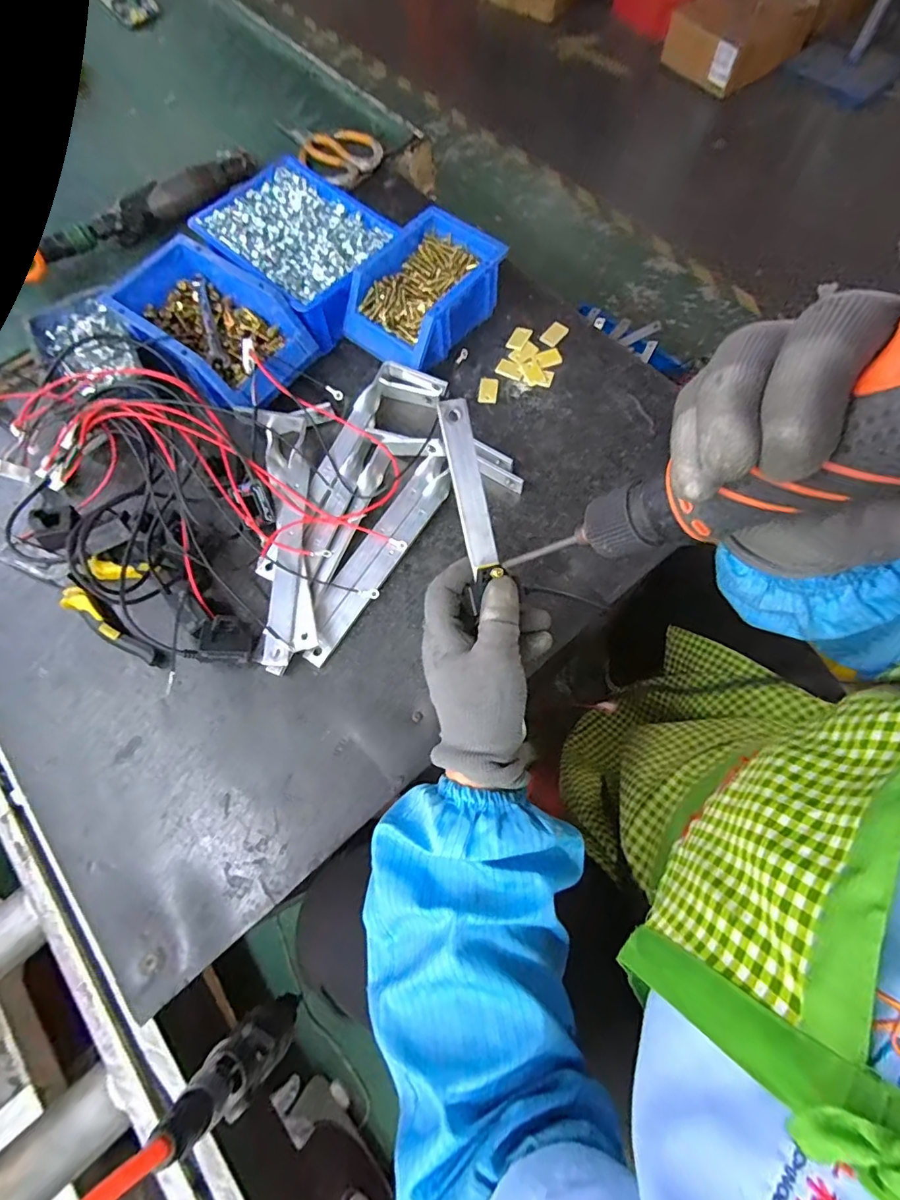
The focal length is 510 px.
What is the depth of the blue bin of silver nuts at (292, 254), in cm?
56.3
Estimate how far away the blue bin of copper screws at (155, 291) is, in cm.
52.1
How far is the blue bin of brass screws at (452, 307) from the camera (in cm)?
53.1
